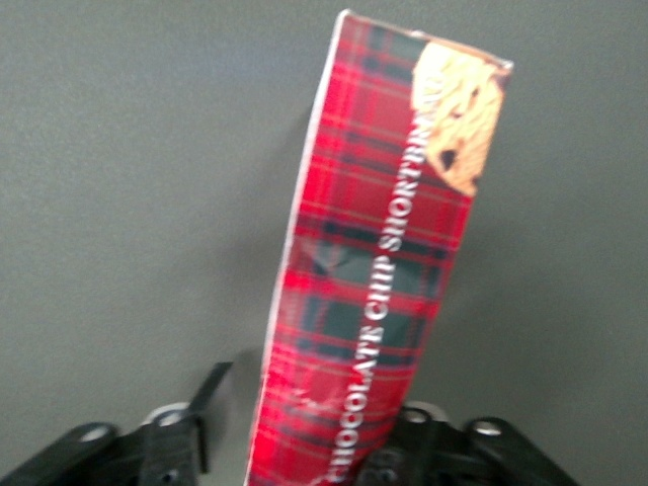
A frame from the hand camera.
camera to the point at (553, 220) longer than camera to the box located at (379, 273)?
Yes
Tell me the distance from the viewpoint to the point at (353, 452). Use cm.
9.8 centimeters
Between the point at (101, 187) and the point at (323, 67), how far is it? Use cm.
9.6 centimeters
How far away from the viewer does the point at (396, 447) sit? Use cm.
9.4 centimeters
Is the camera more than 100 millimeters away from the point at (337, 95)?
No
